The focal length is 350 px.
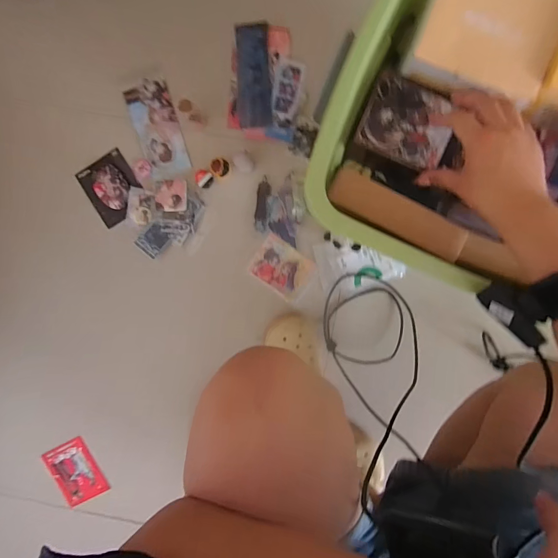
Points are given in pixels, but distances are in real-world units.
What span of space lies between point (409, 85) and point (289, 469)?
41.3 centimetres

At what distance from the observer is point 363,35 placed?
35.8 centimetres

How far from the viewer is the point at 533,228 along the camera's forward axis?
316 millimetres

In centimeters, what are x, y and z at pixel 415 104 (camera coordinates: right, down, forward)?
(15.8, -20.2, 40.3)

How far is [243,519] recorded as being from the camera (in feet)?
0.806

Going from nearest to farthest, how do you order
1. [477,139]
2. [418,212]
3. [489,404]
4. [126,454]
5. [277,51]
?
[477,139] < [418,212] < [489,404] < [277,51] < [126,454]

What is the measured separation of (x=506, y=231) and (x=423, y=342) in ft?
1.362

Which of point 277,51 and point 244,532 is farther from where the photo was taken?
point 277,51

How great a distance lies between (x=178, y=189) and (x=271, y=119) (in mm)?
208

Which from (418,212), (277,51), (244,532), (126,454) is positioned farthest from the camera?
(126,454)

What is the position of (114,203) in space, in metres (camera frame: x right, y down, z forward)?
(-0.306, -0.139, 0.647)

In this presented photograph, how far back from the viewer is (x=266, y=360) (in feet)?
0.871

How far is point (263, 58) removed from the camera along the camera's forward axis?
0.612 meters

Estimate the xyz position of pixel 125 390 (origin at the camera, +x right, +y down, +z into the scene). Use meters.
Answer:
(-0.337, 0.245, 0.765)

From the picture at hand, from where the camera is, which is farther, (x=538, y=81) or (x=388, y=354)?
(x=388, y=354)

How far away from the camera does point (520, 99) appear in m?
0.365

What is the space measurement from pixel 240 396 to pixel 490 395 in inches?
14.10

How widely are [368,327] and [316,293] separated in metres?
0.116

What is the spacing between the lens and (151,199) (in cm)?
63.5

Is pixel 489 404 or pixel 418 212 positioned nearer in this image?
pixel 418 212

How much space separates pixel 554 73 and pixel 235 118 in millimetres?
459

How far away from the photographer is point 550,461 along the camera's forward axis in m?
0.354

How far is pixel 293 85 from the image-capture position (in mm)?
618
